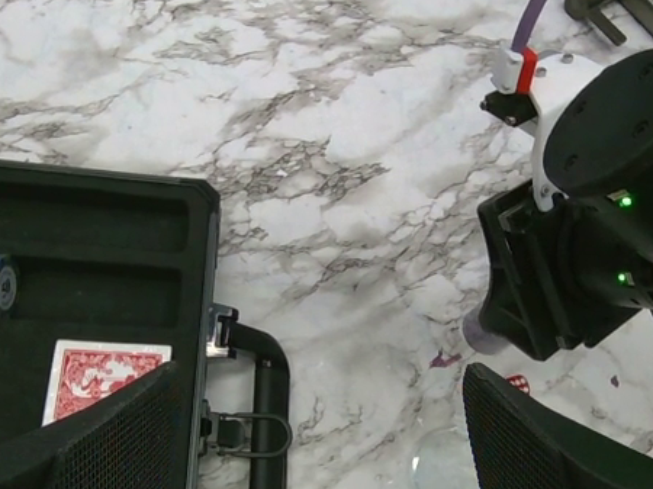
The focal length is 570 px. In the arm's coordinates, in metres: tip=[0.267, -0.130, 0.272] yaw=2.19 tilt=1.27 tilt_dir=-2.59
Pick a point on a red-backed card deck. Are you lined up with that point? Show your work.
Red-backed card deck: pixel (90, 370)
Going straight down, the gripper lands at: (267, 473)
Error right in the image: about -0.105 m
Error up in the image: about 0.050 m
Image right, in the arm's axes = (cos(yaw), sin(yaw)) = (cos(2.19), sin(2.19)) = (-0.580, 0.814)
Image up, in the arm's axes = (-sin(yaw), cos(yaw)) = (-0.814, -0.580)
Move = error right * image right + error up * image up = -0.105 * (-0.580, 0.814) + 0.050 * (-0.814, -0.580) = (0.020, -0.114) m
New position = tip + move = (0.267, -0.130) + (0.020, -0.114) = (0.287, -0.244) m
Distance to move = sqrt(0.020^2 + (-0.114)^2) = 0.116 m
Lined up (within 0.02 m)? 0.116 >= 0.02, so no
